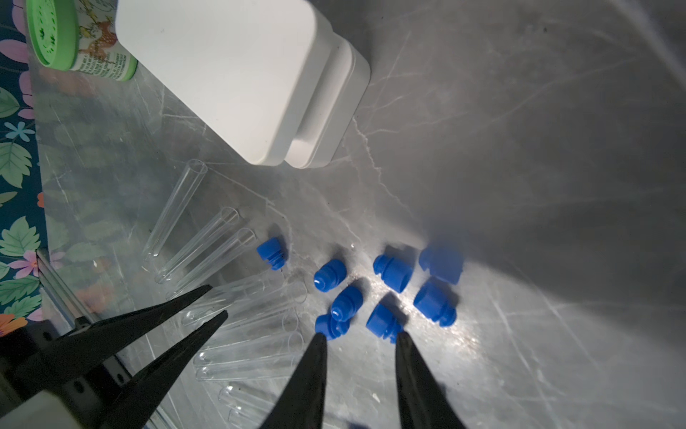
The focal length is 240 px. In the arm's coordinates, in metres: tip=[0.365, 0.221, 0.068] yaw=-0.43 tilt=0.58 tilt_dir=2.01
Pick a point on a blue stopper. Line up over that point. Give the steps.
Blue stopper: pixel (346, 304)
Where the gripper would land: (397, 290)
Gap right in the picture ≈ -0.027 m
Gap up in the picture ≈ -0.008 m
Picture right, in the arm's axes = (cos(yaw), sin(yaw)) = (cos(-0.43), sin(-0.43)) = (0.909, -0.417)
Picture up, in the arm's axes = (-sin(yaw), cos(yaw)) = (0.417, 0.909)
Move = gap right * picture right + gap up * picture up = -0.027 * (0.909, -0.417) + (-0.008) * (0.417, 0.909) = (-0.028, 0.004) m
Target = tip + move = (0.365, 0.221) + (-0.028, 0.004) = (0.337, 0.225) m
Length of the move = sqrt((-0.028)^2 + 0.004^2) = 0.028 m
Already lined up (within 0.02 m)? 0.028 >= 0.02, so no
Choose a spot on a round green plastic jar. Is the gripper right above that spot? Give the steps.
Round green plastic jar: pixel (72, 34)
Where the gripper would land: (397, 290)
Gap right in the picture ≈ -0.261 m
Gap up in the picture ≈ 0.171 m
Picture right, in the arm's axes = (cos(yaw), sin(yaw)) = (cos(-0.43), sin(-0.43)) = (0.909, -0.417)
Picture up, in the arm's axes = (-sin(yaw), cos(yaw)) = (0.417, 0.909)
Move = gap right * picture right + gap up * picture up = -0.261 * (0.909, -0.417) + 0.171 * (0.417, 0.909) = (-0.166, 0.264) m
Target = tip + move = (0.365, 0.221) + (-0.166, 0.264) = (0.199, 0.485) m
Length of the move = sqrt((-0.166)^2 + 0.264^2) = 0.312 m
Lined up (within 0.02 m)? 0.312 >= 0.02, so no
